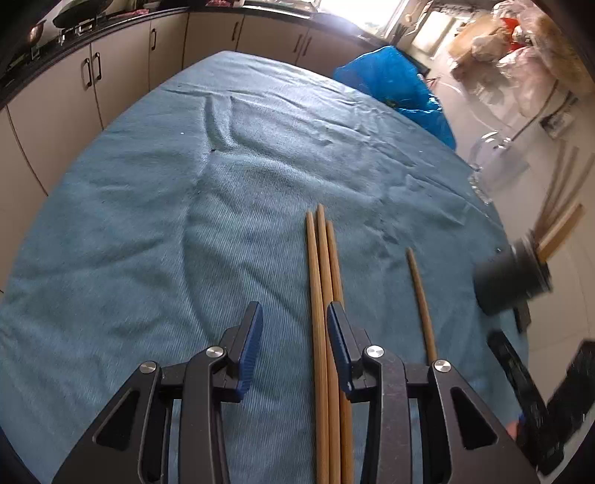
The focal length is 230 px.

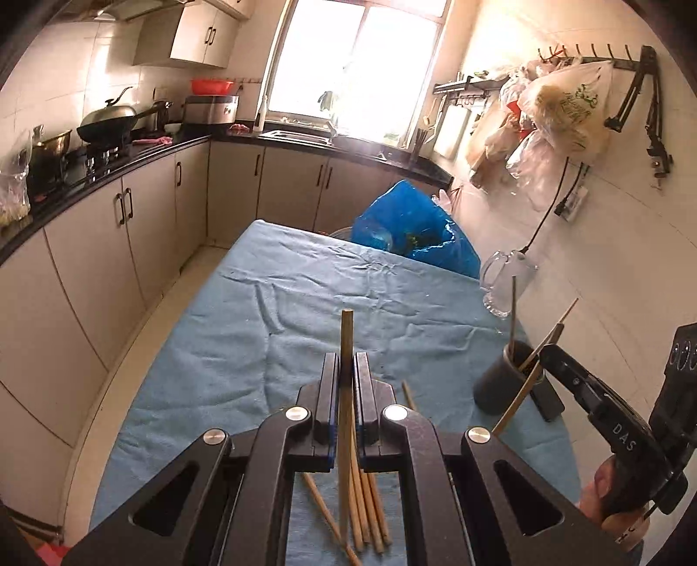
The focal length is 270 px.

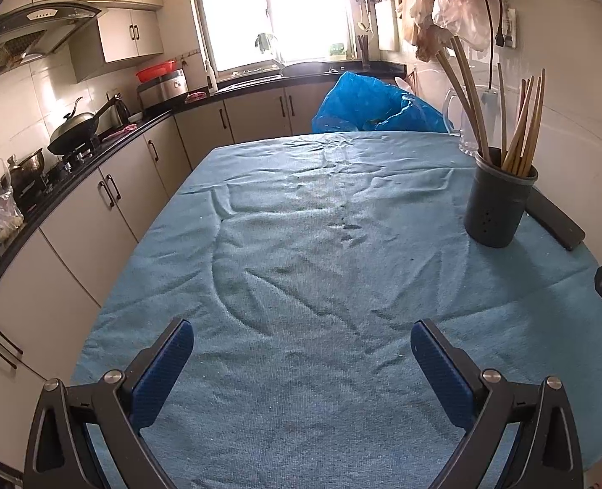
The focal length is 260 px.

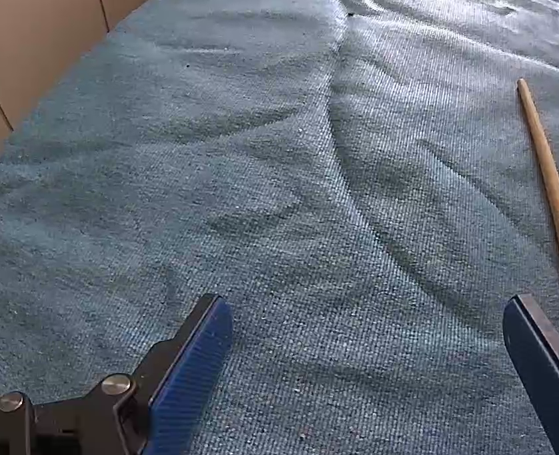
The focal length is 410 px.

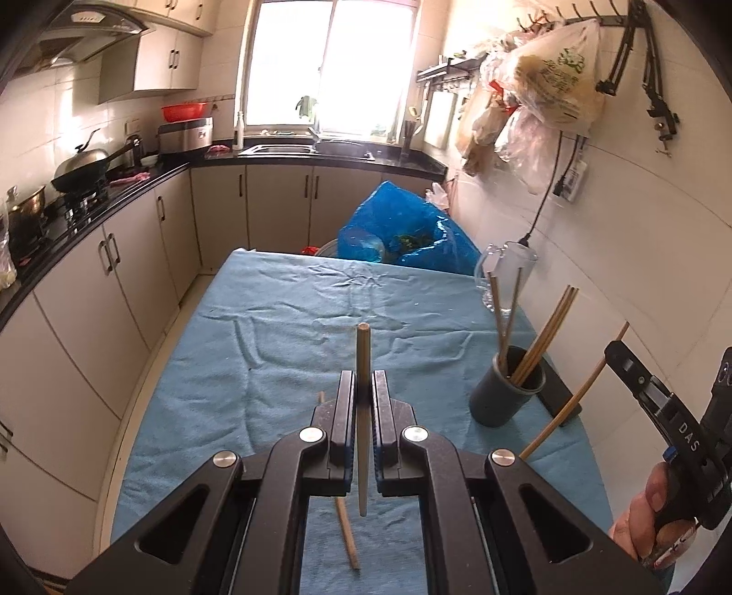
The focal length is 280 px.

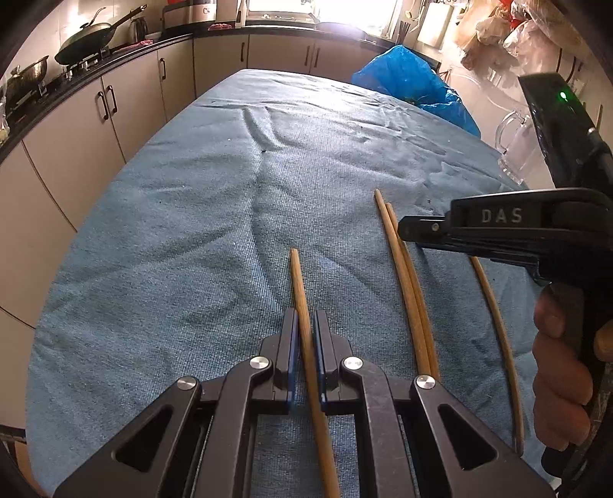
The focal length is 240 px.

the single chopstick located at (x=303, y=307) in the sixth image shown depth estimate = 129 millimeters.
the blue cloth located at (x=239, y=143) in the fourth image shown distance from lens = 168 millimeters.
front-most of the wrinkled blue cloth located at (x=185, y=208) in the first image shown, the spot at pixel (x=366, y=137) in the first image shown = The wrinkled blue cloth located at (x=185, y=208) in the first image shown.
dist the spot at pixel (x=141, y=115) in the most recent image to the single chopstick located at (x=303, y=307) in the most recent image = 1178 millimeters.
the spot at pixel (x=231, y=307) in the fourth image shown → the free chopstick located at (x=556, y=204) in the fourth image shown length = 135 millimeters.
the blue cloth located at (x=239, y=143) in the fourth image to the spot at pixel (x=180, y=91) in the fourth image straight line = 47 millimeters.
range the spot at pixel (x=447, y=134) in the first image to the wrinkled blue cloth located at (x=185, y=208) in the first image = 740 millimeters.
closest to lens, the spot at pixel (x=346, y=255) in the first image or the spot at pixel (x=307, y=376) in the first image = The spot at pixel (x=307, y=376) in the first image.
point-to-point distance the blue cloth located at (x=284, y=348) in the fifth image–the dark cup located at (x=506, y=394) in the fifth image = 327 millimeters.
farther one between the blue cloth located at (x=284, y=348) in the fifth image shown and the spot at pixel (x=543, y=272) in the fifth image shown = The spot at pixel (x=543, y=272) in the fifth image shown.
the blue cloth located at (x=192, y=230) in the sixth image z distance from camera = 147 millimeters.
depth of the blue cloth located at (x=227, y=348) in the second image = 329 millimeters.
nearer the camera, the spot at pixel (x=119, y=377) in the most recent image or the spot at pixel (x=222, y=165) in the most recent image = The spot at pixel (x=119, y=377) in the most recent image.
